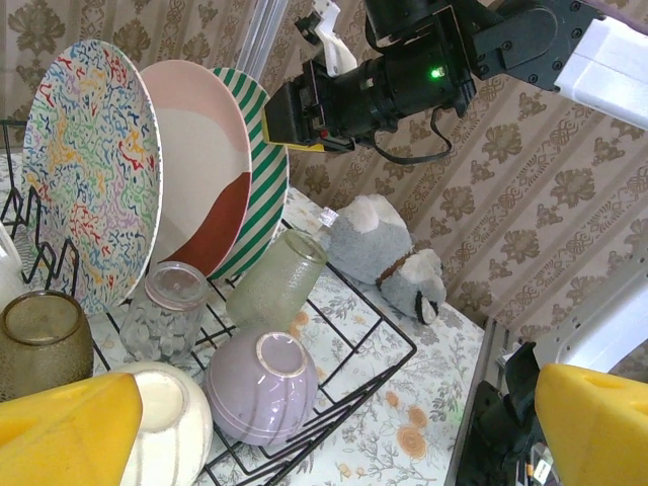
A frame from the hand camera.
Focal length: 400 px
**Question:** Can you estimate how wide the lilac bowl at <261, 375> actually is?
Options: 20.0 centimetres | 5.3 centimetres | 10.3 centimetres
**Answer:** 10.3 centimetres

**Question:** What depth does the camera see the amber-brown cup at?
Options: 26.9 centimetres | 15.8 centimetres
**Answer:** 26.9 centimetres

**Question:** dist the lilac bowl at <261, 375> to the plate at <93, 152>?
Options: 143.7 centimetres | 45.7 centimetres | 25.8 centimetres | 81.1 centimetres
**Answer:** 25.8 centimetres

